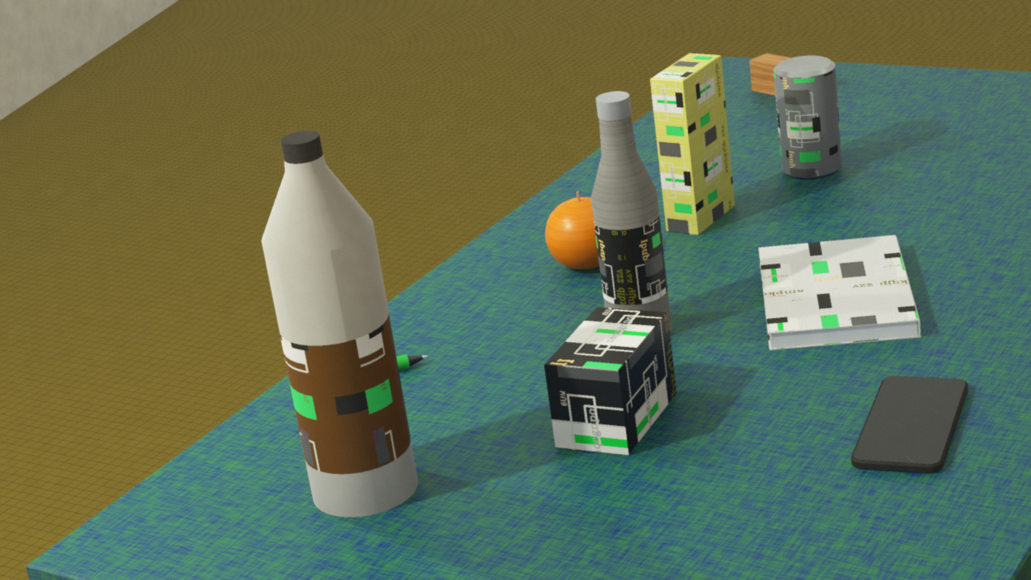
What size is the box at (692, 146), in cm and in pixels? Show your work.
Real span ≈ 18.1 cm
Opposite edges: (684, 57), (701, 232)
Span in pixels = √((701 - 684)² + (232 - 57)²) = 176 px
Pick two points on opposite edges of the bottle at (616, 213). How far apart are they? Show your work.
Real span ≈ 5.8 cm
Opposite edges: (594, 216), (658, 209)
Span in pixels = √((658 - 594)² + (216 - 209)²) = 64 px
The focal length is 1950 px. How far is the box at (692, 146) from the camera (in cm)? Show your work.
Depth = focal length × real span / span in pixels = 1950 × 18.1 / 176 = 200.5 cm
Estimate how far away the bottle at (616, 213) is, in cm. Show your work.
Depth = focal length × real span / span in pixels = 1950 × 5.8 / 64 = 176.7 cm
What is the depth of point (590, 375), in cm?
159.1
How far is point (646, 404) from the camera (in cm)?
163.6
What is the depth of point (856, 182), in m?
2.09
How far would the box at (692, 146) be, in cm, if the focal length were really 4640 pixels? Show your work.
Depth = focal length × real span / span in pixels = 4640 × 18.1 / 176 = 477.2 cm
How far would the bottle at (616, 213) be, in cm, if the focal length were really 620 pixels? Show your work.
Depth = focal length × real span / span in pixels = 620 × 5.8 / 64 = 56.2 cm
